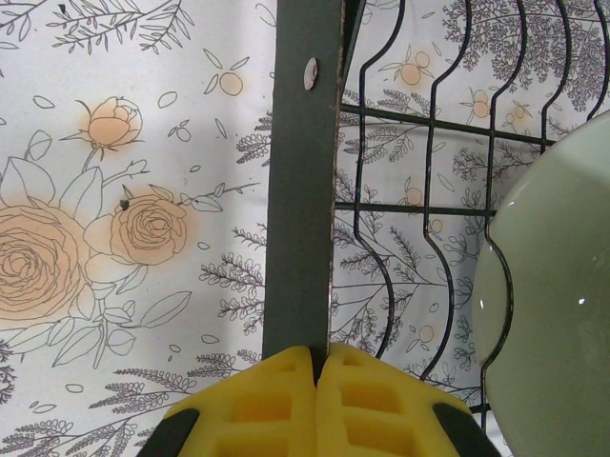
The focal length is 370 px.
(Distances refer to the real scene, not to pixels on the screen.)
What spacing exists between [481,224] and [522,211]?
3.8 cm

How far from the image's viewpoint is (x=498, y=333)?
0.541 feet

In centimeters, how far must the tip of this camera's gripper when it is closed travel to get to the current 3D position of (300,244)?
3.2

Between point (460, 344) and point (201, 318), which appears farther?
point (460, 344)

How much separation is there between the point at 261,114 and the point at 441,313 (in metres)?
0.132

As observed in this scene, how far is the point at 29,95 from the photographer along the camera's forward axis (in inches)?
4.82

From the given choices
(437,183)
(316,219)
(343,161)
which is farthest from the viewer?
(437,183)

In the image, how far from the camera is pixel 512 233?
0.166 metres

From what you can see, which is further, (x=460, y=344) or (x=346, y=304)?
(x=460, y=344)

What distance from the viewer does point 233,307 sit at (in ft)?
0.490

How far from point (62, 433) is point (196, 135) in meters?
0.116

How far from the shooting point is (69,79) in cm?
12.7

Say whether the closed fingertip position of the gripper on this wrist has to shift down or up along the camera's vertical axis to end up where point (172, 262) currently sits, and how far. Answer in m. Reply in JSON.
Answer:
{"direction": "up", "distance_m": 0.022}

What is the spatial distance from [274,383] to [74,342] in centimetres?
9.4

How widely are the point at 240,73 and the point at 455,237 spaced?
0.132 meters

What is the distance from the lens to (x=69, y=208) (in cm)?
12.7

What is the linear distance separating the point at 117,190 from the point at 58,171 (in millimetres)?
19

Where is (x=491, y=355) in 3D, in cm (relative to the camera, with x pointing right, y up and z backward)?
(8.1, -5.6, -16.4)

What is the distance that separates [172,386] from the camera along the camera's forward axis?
14.1 cm

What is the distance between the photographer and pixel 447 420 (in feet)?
0.193

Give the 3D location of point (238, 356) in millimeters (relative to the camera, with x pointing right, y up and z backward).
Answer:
(-28, -52, -150)

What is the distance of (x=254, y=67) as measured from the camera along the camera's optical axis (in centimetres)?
15.1

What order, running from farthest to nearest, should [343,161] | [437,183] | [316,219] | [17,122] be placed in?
1. [437,183]
2. [343,161]
3. [17,122]
4. [316,219]

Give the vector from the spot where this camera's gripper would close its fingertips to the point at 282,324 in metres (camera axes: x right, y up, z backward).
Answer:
(-0.010, 0.005, -0.022)

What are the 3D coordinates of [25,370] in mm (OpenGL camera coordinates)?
(-95, -47, -123)

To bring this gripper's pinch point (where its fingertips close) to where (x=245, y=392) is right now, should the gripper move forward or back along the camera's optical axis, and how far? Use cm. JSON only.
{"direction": "back", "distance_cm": 2.2}
